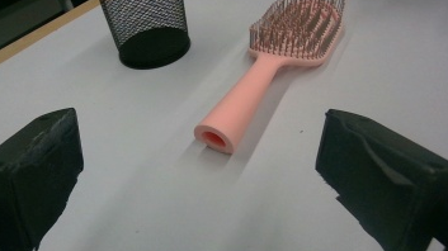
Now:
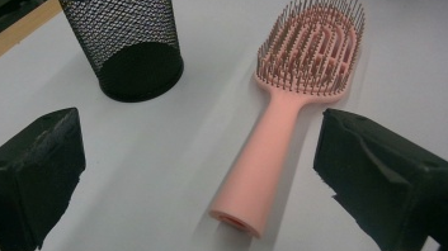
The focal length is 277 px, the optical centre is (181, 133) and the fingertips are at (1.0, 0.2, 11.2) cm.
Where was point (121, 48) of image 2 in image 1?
[140, 31]
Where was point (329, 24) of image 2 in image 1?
[314, 7]
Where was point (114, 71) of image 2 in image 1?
[133, 46]
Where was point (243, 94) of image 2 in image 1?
[237, 63]
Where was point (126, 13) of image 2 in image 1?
[147, 2]
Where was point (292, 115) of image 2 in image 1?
[272, 70]
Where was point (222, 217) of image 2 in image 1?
[205, 137]
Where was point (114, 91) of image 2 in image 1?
[131, 60]
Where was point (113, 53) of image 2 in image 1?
[133, 34]
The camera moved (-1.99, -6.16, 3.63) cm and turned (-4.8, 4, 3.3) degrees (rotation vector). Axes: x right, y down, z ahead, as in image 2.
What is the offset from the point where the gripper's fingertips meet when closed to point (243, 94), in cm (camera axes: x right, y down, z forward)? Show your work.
In image 1: (237, 63)
Lens distortion: small
Without the rotation = (237, 63) rotated by (4.8, -4, -3.3) degrees = (213, 36)
Parallax in y = 36 - 94 = -58 px
Pixels from centre = 36 - 133 = -97 px
Depth = (focal length × move down - pixels from centre × move ahead) / parallax = (277 × (-6.16) - (-97) × 3.63) / (-58) = (-1706.32 - (-352.11)) / (-58) = -1354.21 / (-58) = 23.3 cm
Right of the camera = (x - centre x) × depth / focal length = (243 - 181) × 23.3 / 277 = 5.2 cm
Down from the camera = (y - centre y) × depth / focal length = (94 - 133) × 23.3 / 277 = -3.3 cm
From the fingertips = (right, down, depth) - fingertips = (5.2, -3.3, 23.3) - (1.0, 0.2, 11.2) = (4.2, -3.5, 12.1) cm
Would the fingertips close on that exact spot? no
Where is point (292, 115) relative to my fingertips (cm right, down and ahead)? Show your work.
In image 1: (272, 70)
Lens distortion: small
Without the rotation = (272, 70) rotated by (4.8, -4, -3.3) degrees = (248, 42)
Parallax in y = 42 - 115 = -73 px
Pixels from centre = 42 - 133 = -91 px
Depth = (focal length × move down - pixels from centre × move ahead) / parallax = (277 × (-6.16) - (-91) × 3.63) / (-73) = (-1706.32 - (-330.33)) / (-73) = -1375.99 / (-73) = 18.8 cm
Right of the camera = (x - centre x) × depth / focal length = (292 - 181) × 18.8 / 277 = 7.5 cm
Down from the camera = (y - centre y) × depth / focal length = (115 - 133) × 18.8 / 277 = -1.2 cm
From the fingertips = (right, down, depth) - fingertips = (7.5, -1.2, 18.8) - (1.0, 0.2, 11.2) = (6.5, -1.4, 7.6) cm
Would the fingertips close on that exact spot? no
